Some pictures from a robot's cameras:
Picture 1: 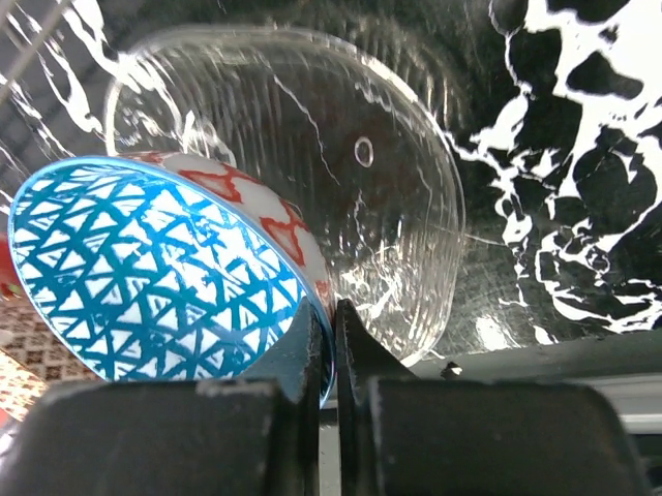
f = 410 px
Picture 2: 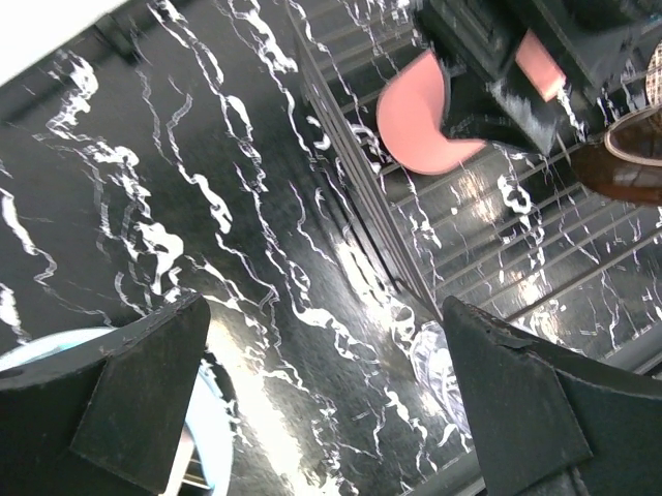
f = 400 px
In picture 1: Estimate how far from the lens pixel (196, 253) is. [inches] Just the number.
6.9
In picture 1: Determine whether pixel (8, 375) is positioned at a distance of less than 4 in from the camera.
no
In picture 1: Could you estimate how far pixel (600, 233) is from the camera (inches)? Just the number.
5.0
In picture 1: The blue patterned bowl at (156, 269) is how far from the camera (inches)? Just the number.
7.0
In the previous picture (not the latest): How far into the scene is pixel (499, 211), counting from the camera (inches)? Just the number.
5.4
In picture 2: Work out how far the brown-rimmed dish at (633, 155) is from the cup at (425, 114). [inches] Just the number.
6.7
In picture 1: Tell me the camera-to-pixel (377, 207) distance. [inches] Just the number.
6.1
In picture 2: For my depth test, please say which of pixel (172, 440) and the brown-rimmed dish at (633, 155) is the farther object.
brown-rimmed dish at (633, 155)
